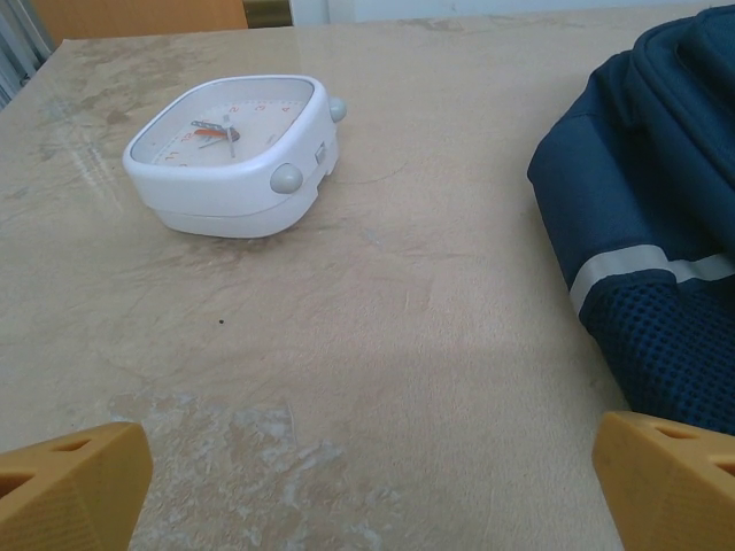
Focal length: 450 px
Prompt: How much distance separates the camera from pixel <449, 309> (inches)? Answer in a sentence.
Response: It's roughly 7.5 inches from the lens.

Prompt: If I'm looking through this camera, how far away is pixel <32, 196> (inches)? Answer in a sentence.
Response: Pixel <32, 196> sits about 10.0 inches away.

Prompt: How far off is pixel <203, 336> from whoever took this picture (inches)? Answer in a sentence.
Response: It's roughly 7.4 inches from the lens.

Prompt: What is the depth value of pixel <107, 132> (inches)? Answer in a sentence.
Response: I'd say 11.4 inches.

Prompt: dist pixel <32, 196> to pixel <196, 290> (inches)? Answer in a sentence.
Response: I get 5.2 inches.

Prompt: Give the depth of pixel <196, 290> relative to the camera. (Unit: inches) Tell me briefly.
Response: Somewhere near 8.1 inches.

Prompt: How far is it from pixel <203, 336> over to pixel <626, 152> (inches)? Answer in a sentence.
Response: It comes to 7.8 inches.

